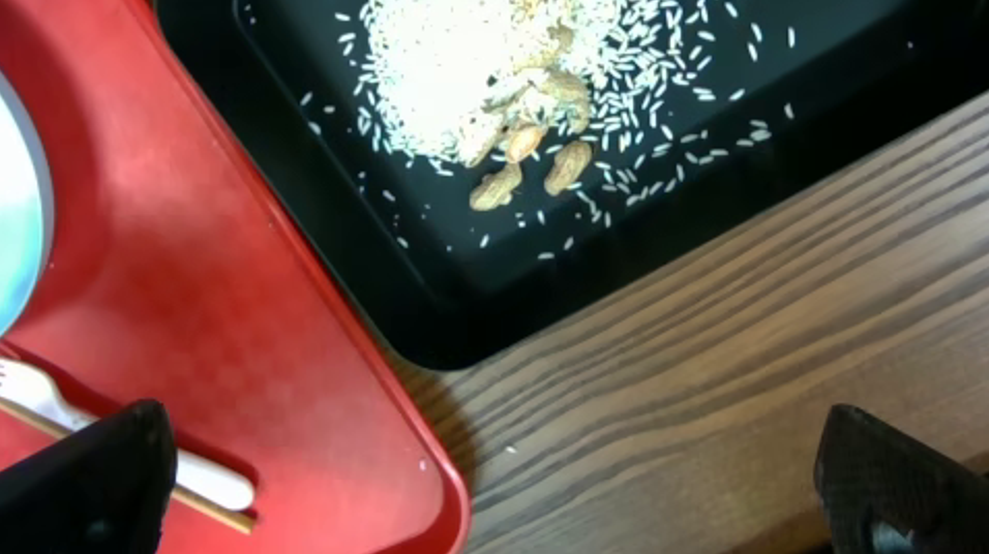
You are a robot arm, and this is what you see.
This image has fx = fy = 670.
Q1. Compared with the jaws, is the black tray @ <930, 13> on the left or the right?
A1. Right

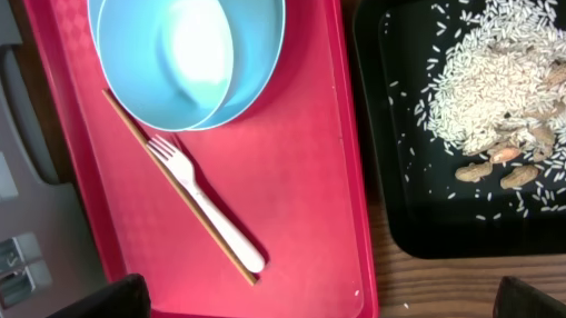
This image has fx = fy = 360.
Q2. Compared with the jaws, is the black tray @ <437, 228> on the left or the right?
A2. Right

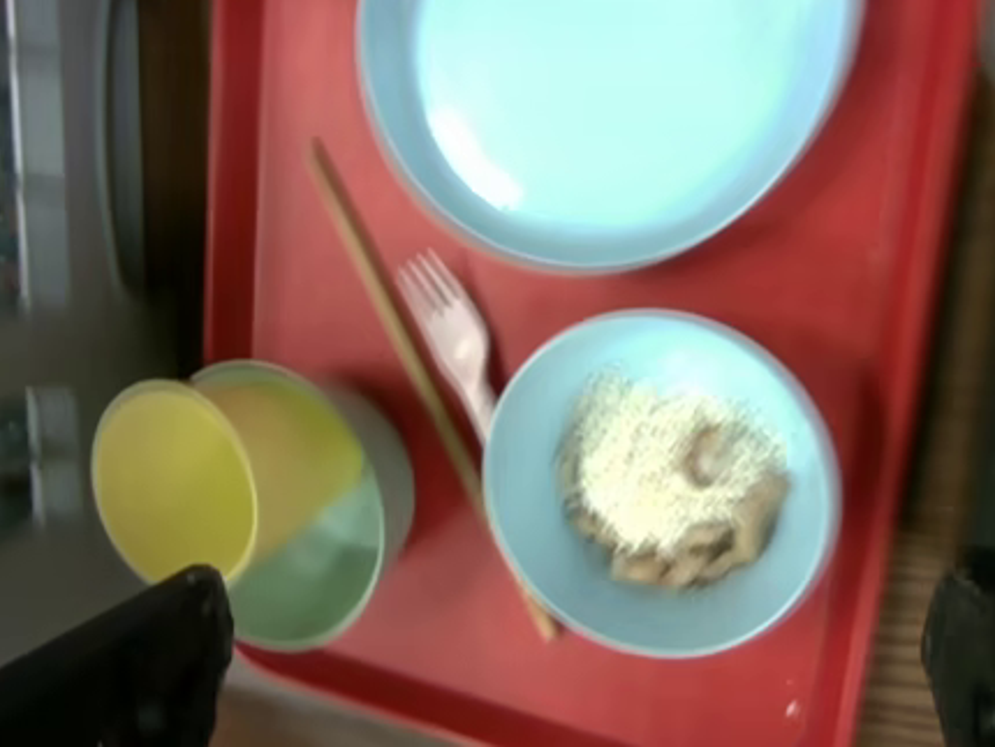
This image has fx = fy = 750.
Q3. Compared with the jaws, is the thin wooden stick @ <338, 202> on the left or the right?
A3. Left

